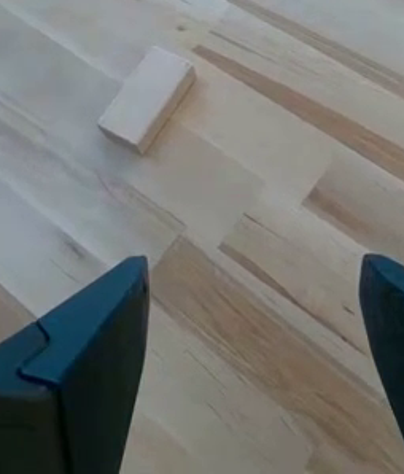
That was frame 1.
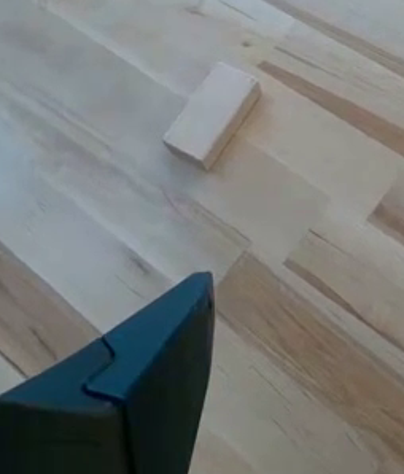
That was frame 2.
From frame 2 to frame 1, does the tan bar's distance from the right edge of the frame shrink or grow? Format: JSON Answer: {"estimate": "grow"}
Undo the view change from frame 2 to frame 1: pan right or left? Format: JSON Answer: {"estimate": "left"}
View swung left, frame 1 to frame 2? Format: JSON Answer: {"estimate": "yes"}
